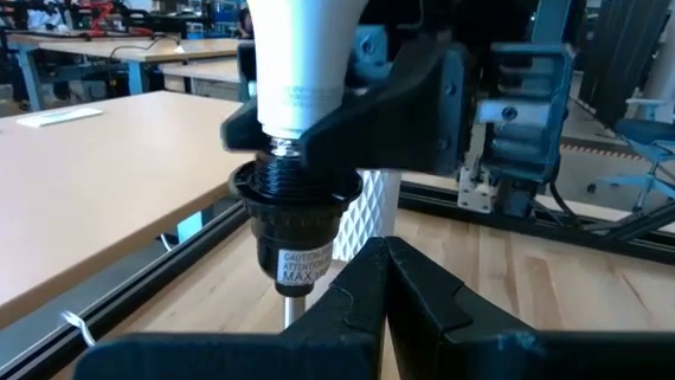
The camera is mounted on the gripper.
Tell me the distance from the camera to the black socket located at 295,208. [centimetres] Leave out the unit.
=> 14.8
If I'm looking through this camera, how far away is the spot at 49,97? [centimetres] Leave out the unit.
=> 294.1
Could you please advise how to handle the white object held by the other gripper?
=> Grip gently and avoid knocking it.
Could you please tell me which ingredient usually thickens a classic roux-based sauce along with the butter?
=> Flour
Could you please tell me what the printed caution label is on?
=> The caution label is on the black fitting below the white object.
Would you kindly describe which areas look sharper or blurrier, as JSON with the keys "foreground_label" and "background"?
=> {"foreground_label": "fairly sharp, large words readable", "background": "slightly blurry"}
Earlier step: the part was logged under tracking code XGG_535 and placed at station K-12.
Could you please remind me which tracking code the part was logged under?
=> XGG_535
